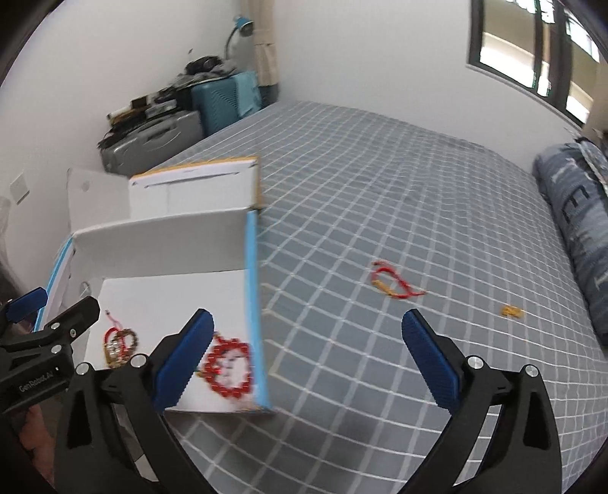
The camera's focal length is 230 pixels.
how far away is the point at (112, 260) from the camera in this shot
about 29.5 centimetres
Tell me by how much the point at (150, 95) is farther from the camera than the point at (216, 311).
about 35.9 centimetres
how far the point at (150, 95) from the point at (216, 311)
about 99.9 centimetres
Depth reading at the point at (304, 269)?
about 37.9 centimetres
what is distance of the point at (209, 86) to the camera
about 78.5 centimetres
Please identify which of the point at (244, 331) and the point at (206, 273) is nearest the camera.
the point at (244, 331)
